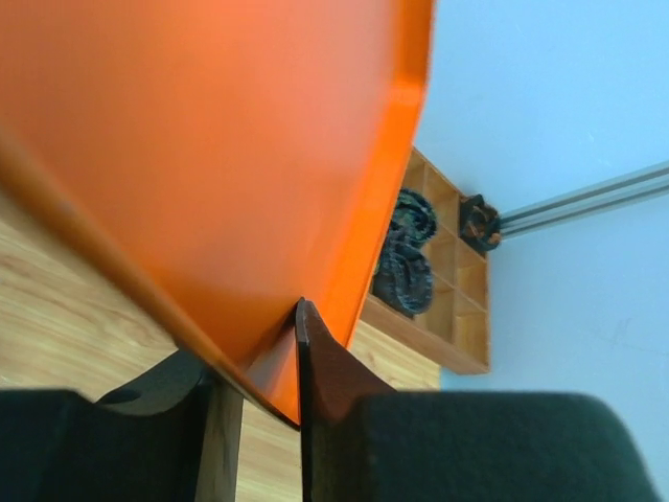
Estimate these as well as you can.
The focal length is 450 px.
<question>Along the viewing direction, how far away is the surface at (624, 443)?
A. 0.068 m
B. 0.033 m</question>
<answer>B. 0.033 m</answer>
<question>Along the viewing direction, how far away is the surface at (264, 253)?
A. 0.136 m
B. 0.082 m</question>
<answer>A. 0.136 m</answer>
<question>Along the viewing direction, how far away is the surface at (622, 315)?
A. 6.159 m
B. 0.580 m
C. 2.801 m
D. 1.274 m</question>
<answer>B. 0.580 m</answer>
<question>Along the viewing direction, how far away is the surface at (283, 332)?
A. 0.149 m
B. 0.104 m</question>
<answer>A. 0.149 m</answer>
<question>Along the viewing direction, how far away is the surface at (342, 371)?
A. 0.020 m
B. 0.085 m
C. 0.042 m
D. 0.174 m</question>
<answer>B. 0.085 m</answer>
<question>Along the viewing direction, how far away is the surface at (600, 144)?
A. 0.851 m
B. 0.421 m
C. 0.599 m
D. 1.211 m</question>
<answer>C. 0.599 m</answer>
